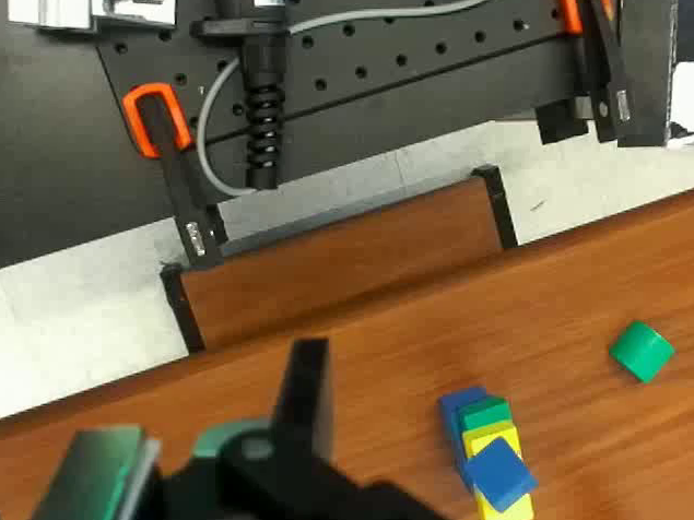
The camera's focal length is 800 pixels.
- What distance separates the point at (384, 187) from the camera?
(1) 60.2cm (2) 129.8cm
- 2
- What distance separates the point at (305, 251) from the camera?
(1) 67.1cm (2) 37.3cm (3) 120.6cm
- 3
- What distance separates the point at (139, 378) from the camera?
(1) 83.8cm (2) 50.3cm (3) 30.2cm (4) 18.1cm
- 2
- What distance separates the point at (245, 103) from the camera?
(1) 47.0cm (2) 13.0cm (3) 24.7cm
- 1
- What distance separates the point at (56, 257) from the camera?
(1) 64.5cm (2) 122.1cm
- 2
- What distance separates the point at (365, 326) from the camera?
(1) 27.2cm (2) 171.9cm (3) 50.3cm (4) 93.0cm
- 3
